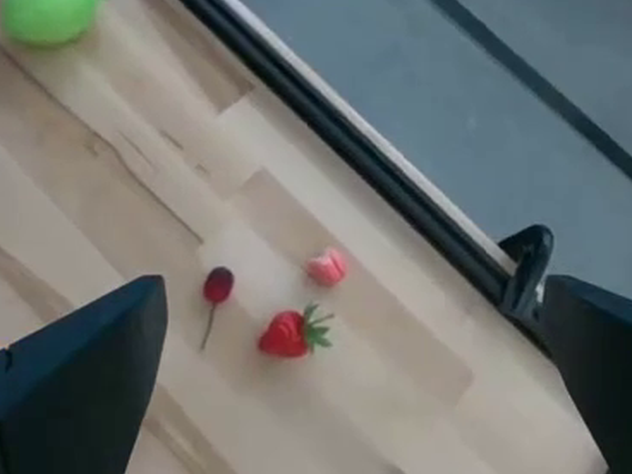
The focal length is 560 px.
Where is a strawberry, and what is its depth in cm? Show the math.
Pixel: (296, 332)
Endpoints: (265, 330), (328, 330)
Size in the image = 328 − 265 = 63 px
Physical size ≈ 4.3 cm
Depth = focal length × physical size / size in the image = 560 × 4.3 / 63 = 38.2 cm
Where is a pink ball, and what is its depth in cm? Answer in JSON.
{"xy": [327, 268], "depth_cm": 39.3}
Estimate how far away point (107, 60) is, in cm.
43.4
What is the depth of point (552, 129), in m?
1.626
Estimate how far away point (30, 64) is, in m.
0.418
